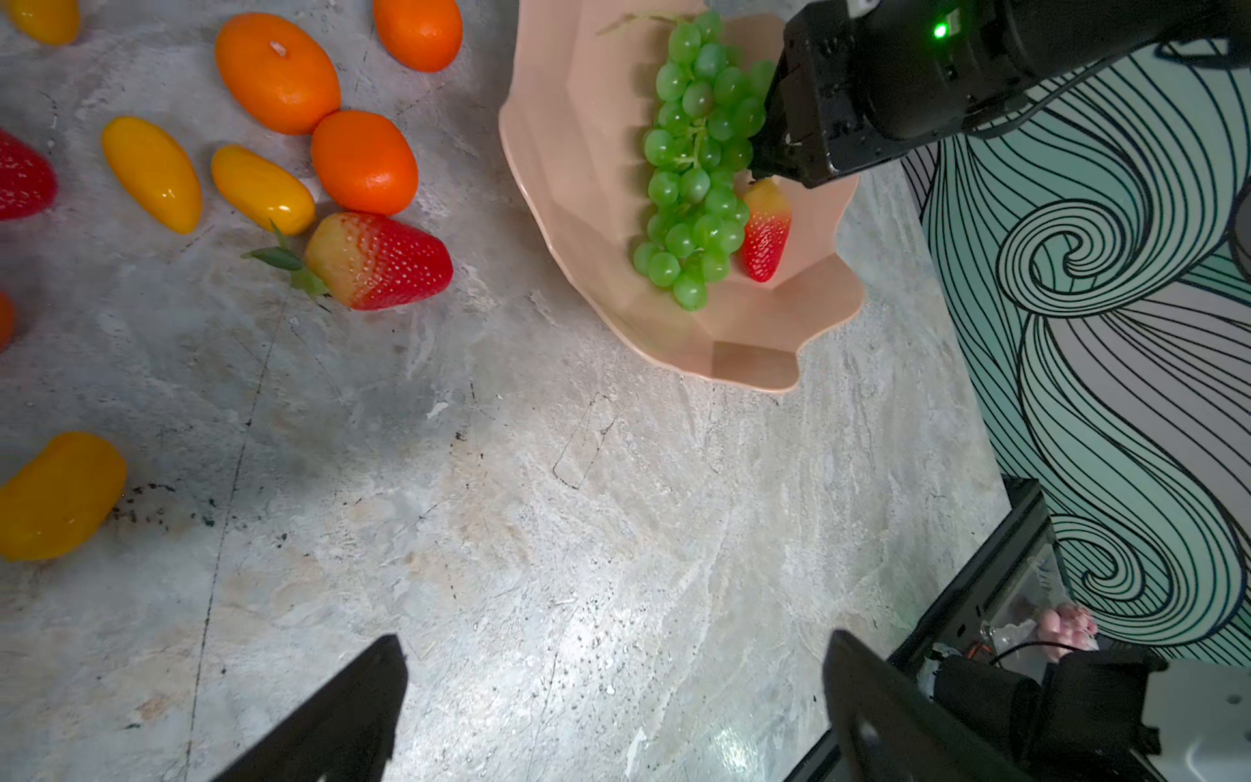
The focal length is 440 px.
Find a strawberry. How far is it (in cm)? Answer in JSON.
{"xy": [380, 264], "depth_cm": 18.9}
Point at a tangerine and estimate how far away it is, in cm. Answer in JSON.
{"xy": [362, 156], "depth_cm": 19.1}
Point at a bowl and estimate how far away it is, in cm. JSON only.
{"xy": [580, 107], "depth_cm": 25.9}
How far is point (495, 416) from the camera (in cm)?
23.2
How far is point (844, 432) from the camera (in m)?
0.363
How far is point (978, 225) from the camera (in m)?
0.496
